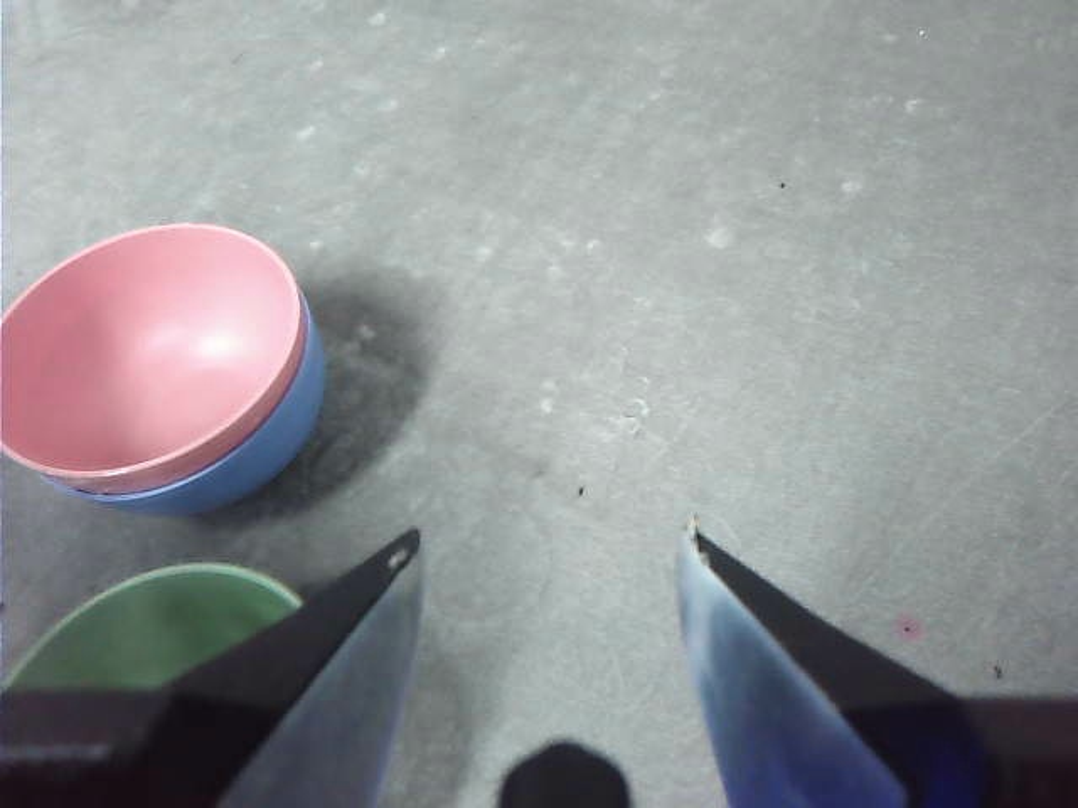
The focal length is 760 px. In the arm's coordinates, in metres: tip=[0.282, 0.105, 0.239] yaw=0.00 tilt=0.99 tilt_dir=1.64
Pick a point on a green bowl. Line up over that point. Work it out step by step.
Green bowl: at (154, 625)
Going straight down, the gripper lands at: (593, 754)
Offset right in the picture ~ -0.188 m
Offset up in the picture ~ 0.053 m
Picture right, in the arm's axes = (cos(yaw), sin(yaw)) = (cos(0.00), sin(0.00)) = (1.000, 0.000)
Picture up, in the arm's axes = (-sin(yaw), cos(yaw)) = (0.000, 1.000)
Move = offset right * picture right + offset up * picture up = -0.188 * (1.000, 0.000) + 0.053 * (0.000, 1.000) = (-0.188, 0.053) m
Goal = tip + move = (0.282, 0.105) + (-0.188, 0.053) = (0.094, 0.158) m
Distance to move = sqrt((-0.188)**2 + 0.053**2) = 0.195 m
Already lined up (within 0.02 m)? 0.195 >= 0.02, so no
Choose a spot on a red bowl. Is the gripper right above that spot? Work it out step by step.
Red bowl: at (144, 345)
Going straight down, the gripper lands at: (593, 754)
Offset right in the picture ~ -0.244 m
Offset up in the picture ~ 0.211 m
Picture right, in the arm's axes = (cos(yaw), sin(yaw)) = (cos(0.00), sin(0.00)) = (1.000, 0.000)
Picture up, in the arm's axes = (-sin(yaw), cos(yaw)) = (0.000, 1.000)
Move = offset right * picture right + offset up * picture up = -0.244 * (1.000, 0.000) + 0.211 * (0.000, 1.000) = (-0.244, 0.211) m
Goal = tip + move = (0.282, 0.105) + (-0.244, 0.211) = (0.038, 0.316) m
Distance to move = sqrt((-0.244)**2 + 0.211**2) = 0.323 m
Lined up (within 0.02 m)? 0.323 >= 0.02, so no
